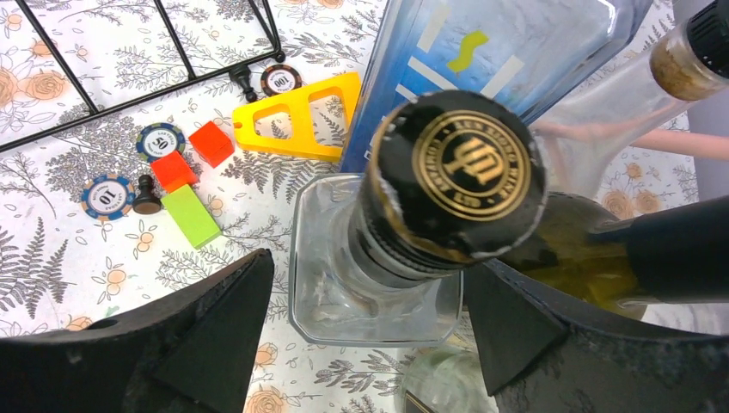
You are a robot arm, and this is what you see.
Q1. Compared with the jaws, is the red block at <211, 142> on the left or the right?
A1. Left

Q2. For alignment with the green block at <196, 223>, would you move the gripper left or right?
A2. Left

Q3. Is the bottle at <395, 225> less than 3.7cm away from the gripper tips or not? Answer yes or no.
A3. No

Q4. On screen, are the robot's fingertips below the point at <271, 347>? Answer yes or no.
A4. No

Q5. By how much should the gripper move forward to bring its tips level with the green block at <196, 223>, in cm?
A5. 10.6cm

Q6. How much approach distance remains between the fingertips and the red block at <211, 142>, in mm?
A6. 164mm

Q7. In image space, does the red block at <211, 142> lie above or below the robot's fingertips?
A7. Above

